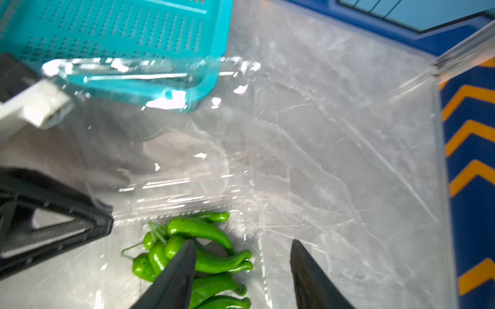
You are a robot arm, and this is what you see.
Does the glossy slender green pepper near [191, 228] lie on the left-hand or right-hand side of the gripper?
left
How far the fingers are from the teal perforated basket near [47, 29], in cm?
43.0 centimetres
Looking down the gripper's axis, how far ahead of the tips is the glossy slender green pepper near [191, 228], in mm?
82 millimetres
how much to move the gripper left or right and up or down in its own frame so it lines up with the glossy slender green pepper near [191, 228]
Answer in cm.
6.1 centimetres to the left, 8.0 centimetres down
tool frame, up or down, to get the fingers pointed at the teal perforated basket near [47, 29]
up
